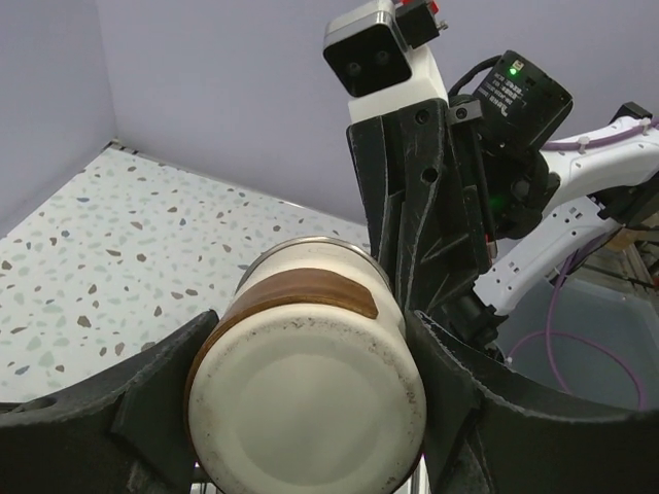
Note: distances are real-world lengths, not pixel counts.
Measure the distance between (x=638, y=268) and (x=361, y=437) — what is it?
1169 millimetres

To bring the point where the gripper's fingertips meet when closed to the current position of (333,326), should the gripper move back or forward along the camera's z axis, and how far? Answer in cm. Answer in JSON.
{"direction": "back", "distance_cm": 5.2}

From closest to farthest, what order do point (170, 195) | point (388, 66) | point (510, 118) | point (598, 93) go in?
point (388, 66), point (510, 118), point (598, 93), point (170, 195)

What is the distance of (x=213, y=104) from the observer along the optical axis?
2.672 ft

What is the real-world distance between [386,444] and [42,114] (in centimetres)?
81.4

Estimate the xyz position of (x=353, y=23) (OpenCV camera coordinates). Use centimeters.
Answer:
(1.0, -12.3, 21.6)

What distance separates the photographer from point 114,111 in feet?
2.848

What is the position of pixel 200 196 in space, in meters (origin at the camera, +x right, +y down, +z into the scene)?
(-0.278, -0.111, 0.821)

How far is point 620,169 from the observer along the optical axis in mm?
407

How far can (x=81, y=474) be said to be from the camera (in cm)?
6.3

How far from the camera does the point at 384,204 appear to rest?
0.210m

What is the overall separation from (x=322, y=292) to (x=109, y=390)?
0.171 ft

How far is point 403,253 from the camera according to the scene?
0.187 metres

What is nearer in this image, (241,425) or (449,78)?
(241,425)

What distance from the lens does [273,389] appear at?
10.0cm

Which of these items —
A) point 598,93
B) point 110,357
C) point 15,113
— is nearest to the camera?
point 110,357

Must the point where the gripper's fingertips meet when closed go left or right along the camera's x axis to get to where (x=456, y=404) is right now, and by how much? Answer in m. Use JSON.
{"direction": "right", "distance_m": 0.033}

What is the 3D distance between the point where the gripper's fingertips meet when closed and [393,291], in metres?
0.049

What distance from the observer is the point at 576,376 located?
730 mm

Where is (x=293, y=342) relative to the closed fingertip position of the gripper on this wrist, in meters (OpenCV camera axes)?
(-0.002, -0.002, -0.051)

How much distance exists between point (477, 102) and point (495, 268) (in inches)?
16.07

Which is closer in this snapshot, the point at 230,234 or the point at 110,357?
the point at 110,357

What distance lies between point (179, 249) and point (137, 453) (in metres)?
0.680

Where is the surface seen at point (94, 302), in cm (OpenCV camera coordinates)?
(-36.9, 7.9, 60.7)

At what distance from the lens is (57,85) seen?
0.684 metres

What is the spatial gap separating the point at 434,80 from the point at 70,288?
0.624m

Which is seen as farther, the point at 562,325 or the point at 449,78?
the point at 562,325
